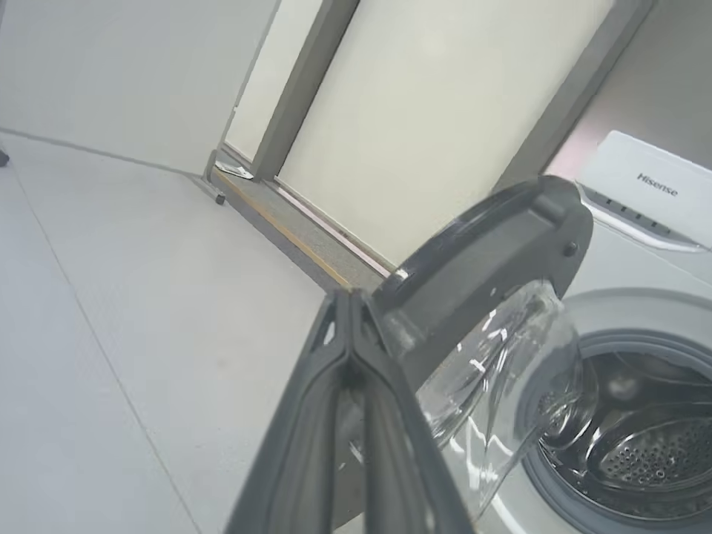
Looking at this photo, is pixel x=648, y=60 farther from the camera than the doorway threshold at x=285, y=229? (Y/N) N.
Estimate how far pixel x=185, y=72 lies from pixel x=142, y=355 in the physical scene. Roughly 1.30 meters.
Judge whether the white washing machine at x=663, y=312 lies more than 0.2 meters away from the camera. (Y/N) Y.
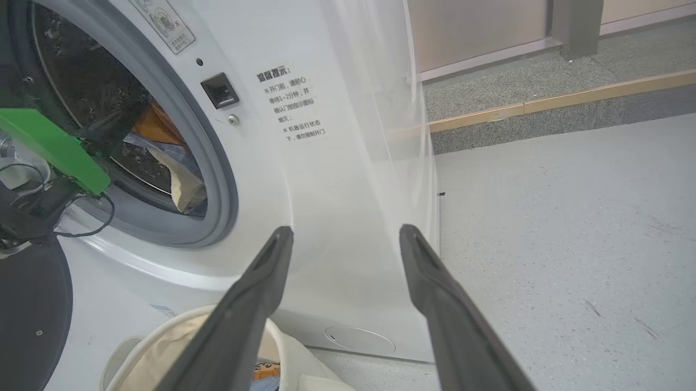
Looking at this photo, is pixel x=250, y=74 farther from the camera than the latch socket at x=219, y=91? (Y/N) N.
Estimate how far the basket at x=163, y=347 lies from the wooden strip at x=544, y=102 in the physical scene. Roughly 1.04 meters.
Judge whether pixel x=252, y=277 lies more than 0.18 meters away from the camera. (Y/N) N.
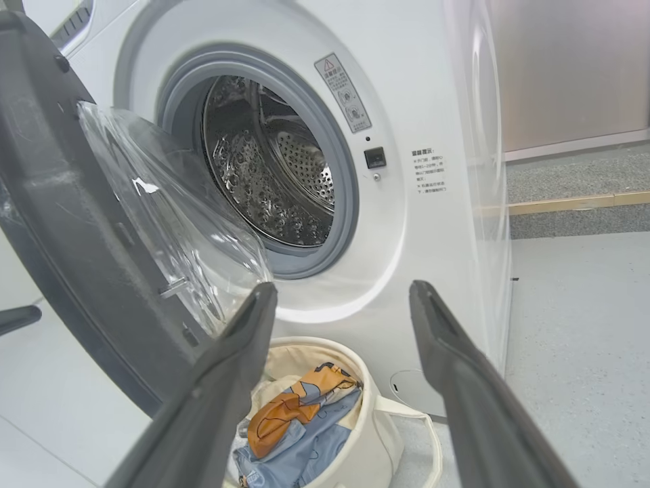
Looking at this photo, is pixel x=546, y=364 farther from the camera than the big white front-loading washing machine at x=447, y=245? (Y/N) Y.
Estimate how far the grey rectangular label at x=342, y=91 lies from the big white front-loading washing machine at x=447, y=245 in the physical scene. Roughly 0.21 meters.
Judge whether the grey rectangular label at x=342, y=91 lies more than 0.3 meters away from the camera. (Y/N) Y.
